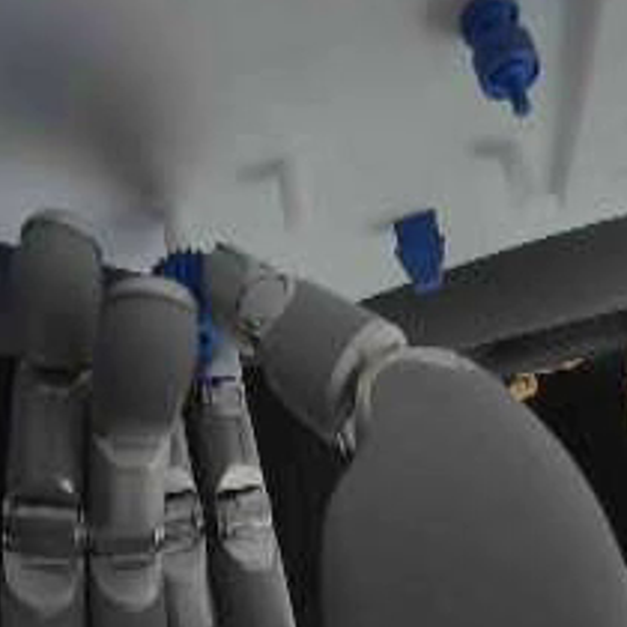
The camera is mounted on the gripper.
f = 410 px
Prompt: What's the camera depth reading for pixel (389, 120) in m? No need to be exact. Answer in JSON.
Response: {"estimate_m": 0.11}

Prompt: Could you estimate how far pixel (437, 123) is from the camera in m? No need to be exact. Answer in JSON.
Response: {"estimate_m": 0.11}

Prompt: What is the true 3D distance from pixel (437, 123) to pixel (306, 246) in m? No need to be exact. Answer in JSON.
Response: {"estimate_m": 0.07}

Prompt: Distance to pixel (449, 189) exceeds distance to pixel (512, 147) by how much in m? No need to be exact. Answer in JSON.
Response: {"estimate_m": 0.02}

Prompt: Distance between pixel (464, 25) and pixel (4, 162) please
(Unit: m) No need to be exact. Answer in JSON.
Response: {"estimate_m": 0.11}

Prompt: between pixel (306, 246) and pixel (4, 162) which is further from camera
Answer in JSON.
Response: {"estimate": "pixel (306, 246)"}

